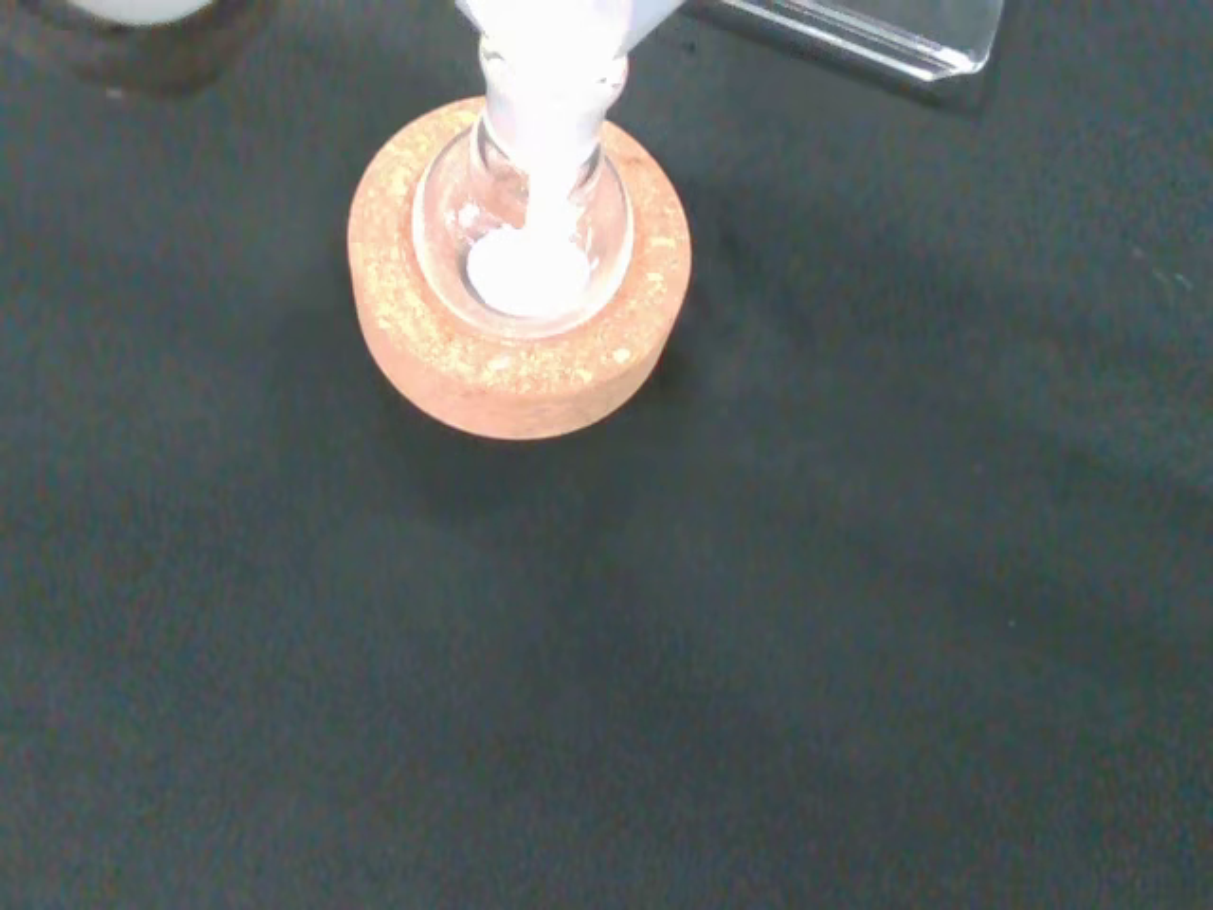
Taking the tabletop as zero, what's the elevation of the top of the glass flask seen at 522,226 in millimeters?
95
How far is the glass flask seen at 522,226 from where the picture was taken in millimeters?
248
